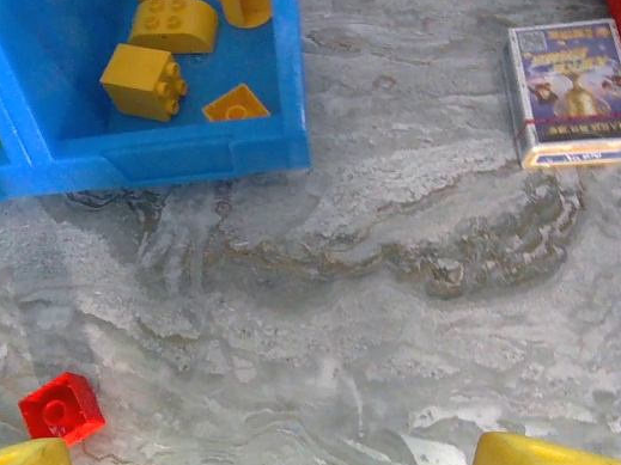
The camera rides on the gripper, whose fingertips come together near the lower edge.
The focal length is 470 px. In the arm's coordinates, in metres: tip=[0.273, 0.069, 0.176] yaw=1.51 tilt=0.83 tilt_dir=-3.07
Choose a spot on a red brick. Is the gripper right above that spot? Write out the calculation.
Red brick: at (61, 409)
Spot straight below the gripper: (320, 462)
Offset right in the picture ≈ -0.135 m
Offset up in the picture ≈ 0.030 m
Picture right, in the arm's axes = (cos(yaw), sin(yaw)) = (cos(1.51), sin(1.51)) = (0.061, 0.998)
Picture up, in the arm's axes = (-sin(yaw), cos(yaw)) = (-0.998, 0.061)
Move = offset right × picture right + offset up × picture up = -0.135 × (0.061, 0.998) + 0.030 × (-0.998, 0.061) = (-0.038, -0.133) m
Goal = tip + move = (0.273, 0.069) + (-0.038, -0.133) = (0.235, -0.064) m
Distance to move = √((-0.038)² + (-0.133)²) = 0.138 m
Lined up (within 0.02 m)? 0.138 ≥ 0.02, so no
